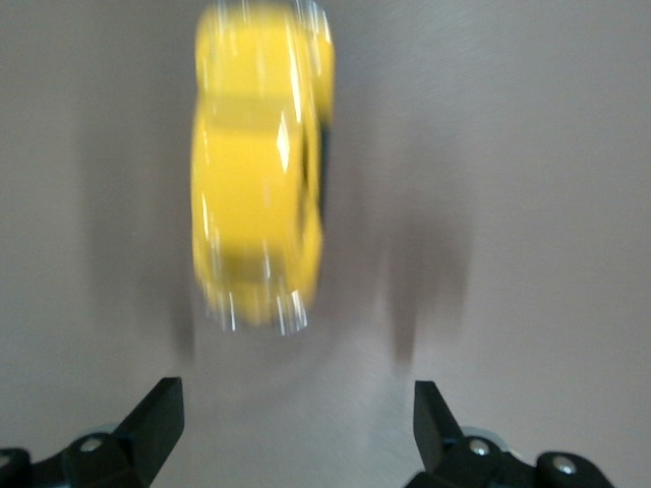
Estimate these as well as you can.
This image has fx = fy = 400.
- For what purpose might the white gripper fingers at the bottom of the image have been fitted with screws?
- The gripper fingers are black, not white.
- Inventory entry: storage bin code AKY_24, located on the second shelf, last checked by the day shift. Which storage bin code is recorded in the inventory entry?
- The recorded storage bin code is AKY_24.
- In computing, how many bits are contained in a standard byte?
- Eight bits.
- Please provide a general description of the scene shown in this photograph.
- A yellow toy car is seen from above over a plain grey surface, near the top of the view. Two black gripper fingers with visible metal screws extend into the view from the lower left and lower right corners. Soft, dark shadows or reflections appear on the surface on either side of the car.
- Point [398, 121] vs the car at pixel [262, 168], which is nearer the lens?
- The car at pixel [262, 168]
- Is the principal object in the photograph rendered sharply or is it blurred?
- It is blurred, apparently by motion.
